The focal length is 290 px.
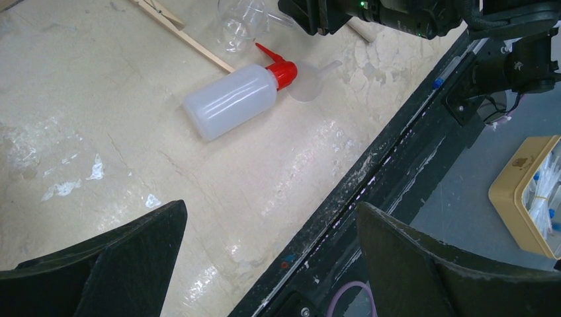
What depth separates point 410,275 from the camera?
0.278 ft

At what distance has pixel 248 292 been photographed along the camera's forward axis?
1.302 feet

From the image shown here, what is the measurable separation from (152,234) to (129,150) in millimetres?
269

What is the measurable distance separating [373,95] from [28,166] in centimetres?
46.5

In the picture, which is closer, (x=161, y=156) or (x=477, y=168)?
(x=161, y=156)

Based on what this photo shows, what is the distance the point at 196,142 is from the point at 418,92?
0.385 metres

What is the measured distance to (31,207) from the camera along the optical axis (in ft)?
1.007

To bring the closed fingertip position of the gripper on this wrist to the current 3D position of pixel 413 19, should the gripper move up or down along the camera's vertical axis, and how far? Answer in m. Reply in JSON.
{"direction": "up", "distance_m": 0.148}

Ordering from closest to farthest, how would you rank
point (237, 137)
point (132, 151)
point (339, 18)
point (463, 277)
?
point (463, 277) < point (339, 18) < point (132, 151) < point (237, 137)

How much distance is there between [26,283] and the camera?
0.185 ft

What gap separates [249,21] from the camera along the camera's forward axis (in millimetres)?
388

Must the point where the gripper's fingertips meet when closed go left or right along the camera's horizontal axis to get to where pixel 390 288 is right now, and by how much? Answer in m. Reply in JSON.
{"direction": "right", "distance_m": 0.045}

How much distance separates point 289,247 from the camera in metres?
0.418

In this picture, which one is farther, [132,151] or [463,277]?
[132,151]

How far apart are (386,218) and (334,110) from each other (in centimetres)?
34.5

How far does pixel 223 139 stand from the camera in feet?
1.245

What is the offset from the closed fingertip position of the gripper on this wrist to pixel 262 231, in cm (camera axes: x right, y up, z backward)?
(-2.4, -7.7, -25.4)

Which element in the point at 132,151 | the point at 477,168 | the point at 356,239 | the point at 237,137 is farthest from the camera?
the point at 477,168

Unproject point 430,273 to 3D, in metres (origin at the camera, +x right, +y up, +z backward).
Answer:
(0.038, -0.030, -0.074)

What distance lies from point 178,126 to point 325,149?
21.1 centimetres

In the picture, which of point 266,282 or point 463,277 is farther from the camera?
point 266,282

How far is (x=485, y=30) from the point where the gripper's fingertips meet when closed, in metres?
0.218

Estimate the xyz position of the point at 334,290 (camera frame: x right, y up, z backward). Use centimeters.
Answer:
(7.7, -20.2, -43.9)

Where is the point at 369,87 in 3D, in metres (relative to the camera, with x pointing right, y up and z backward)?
(0.138, 0.117, -0.461)

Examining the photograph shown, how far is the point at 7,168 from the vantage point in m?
0.299

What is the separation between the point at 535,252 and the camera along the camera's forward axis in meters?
0.572

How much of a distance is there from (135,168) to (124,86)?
0.098 meters
